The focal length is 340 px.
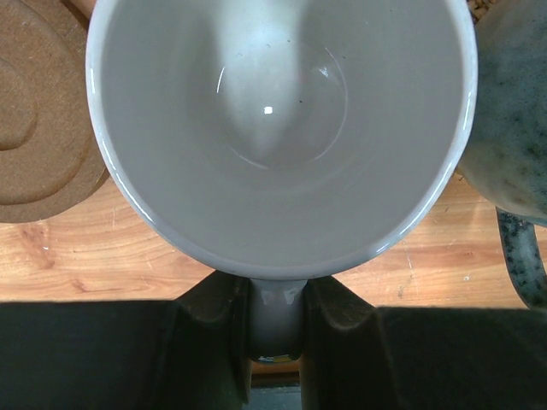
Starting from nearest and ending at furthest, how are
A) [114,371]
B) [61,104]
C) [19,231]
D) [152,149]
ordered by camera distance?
[114,371], [152,149], [61,104], [19,231]

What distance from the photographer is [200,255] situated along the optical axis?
0.07 metres

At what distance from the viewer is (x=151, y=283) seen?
182mm

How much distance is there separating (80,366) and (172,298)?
0.17m

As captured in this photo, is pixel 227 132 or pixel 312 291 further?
pixel 227 132

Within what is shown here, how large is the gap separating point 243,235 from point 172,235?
0.02 meters

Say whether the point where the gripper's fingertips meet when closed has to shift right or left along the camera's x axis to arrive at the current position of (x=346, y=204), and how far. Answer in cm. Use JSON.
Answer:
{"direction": "right", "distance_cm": 2.0}

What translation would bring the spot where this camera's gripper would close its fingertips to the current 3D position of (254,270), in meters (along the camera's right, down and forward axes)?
(-0.005, -0.005, -0.074)

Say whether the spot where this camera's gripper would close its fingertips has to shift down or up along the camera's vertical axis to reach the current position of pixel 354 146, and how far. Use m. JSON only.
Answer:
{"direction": "up", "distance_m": 0.040}

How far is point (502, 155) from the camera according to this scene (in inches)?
4.09

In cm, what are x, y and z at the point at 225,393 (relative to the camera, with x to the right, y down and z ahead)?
(-1.2, 4.1, 7.4)

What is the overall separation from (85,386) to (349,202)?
77mm

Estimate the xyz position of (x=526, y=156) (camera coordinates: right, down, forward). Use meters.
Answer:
(0.072, -0.015, 0.096)

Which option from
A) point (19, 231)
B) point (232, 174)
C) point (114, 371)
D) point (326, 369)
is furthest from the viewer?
point (19, 231)

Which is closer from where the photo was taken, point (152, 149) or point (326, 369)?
point (326, 369)

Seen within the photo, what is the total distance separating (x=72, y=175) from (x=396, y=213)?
145 mm

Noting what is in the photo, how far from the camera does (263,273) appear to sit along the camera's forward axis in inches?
2.96

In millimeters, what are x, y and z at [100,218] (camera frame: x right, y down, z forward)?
(-91, 5, 170)

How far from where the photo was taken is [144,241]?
175 mm

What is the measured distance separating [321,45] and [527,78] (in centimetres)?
6.7

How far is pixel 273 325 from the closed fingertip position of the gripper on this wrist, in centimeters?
5.4

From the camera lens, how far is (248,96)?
13.3cm

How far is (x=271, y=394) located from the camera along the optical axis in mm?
207

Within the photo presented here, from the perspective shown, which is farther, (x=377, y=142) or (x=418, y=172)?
(x=377, y=142)

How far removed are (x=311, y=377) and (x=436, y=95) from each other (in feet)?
0.26

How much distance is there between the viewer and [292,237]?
0.09 meters

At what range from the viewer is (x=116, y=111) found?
2.99 inches
